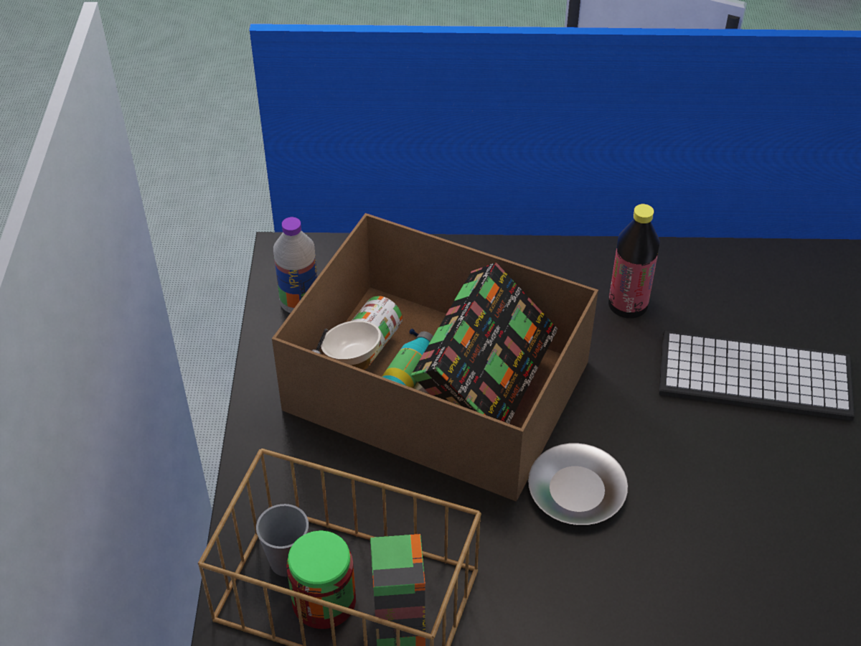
<question>Guess how far the box at pixel x=486, y=346 is from the lens.
(A) 0.86 meters
(B) 0.39 meters
(C) 1.88 meters
(D) 4.10 meters</question>
<answer>(C)</answer>
<question>From where this photo was taken, how far away is the bottle at pixel x=293, y=263?
(A) 1.31 meters
(B) 2.03 meters
(C) 0.84 meters
(D) 3.16 meters</question>
<answer>(B)</answer>
<question>Depth estimate for the bowl at pixel x=351, y=342, please.
(A) 4.66 meters
(B) 1.26 meters
(C) 1.95 meters
(D) 3.01 meters</question>
<answer>(C)</answer>
<question>Is the spot at pixel x=101, y=254 more than 0.99 meters from where the picture was taken?
(A) No
(B) Yes</question>
<answer>(B)</answer>
<question>From where this photo was taken, how far away is the spot at pixel x=249, y=487?
(A) 0.60 meters
(B) 0.85 meters
(C) 1.74 meters
(D) 1.22 meters</question>
<answer>(C)</answer>
<question>How far away from the viewer does the spot at pixel x=433, y=527 sit?
(A) 1.84 meters
(B) 0.94 meters</question>
<answer>(A)</answer>
